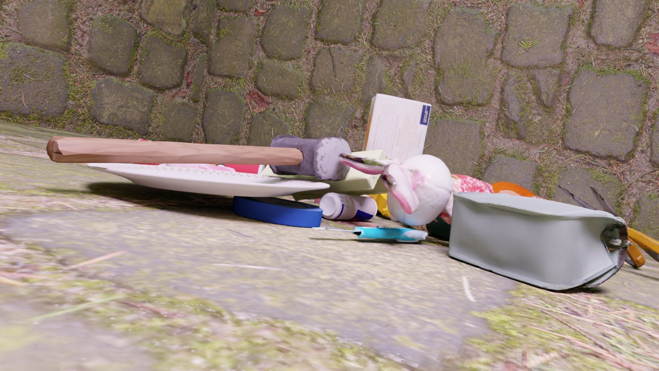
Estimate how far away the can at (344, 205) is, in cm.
60.1
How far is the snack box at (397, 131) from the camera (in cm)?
86.4
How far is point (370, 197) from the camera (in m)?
0.783
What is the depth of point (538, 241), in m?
0.388
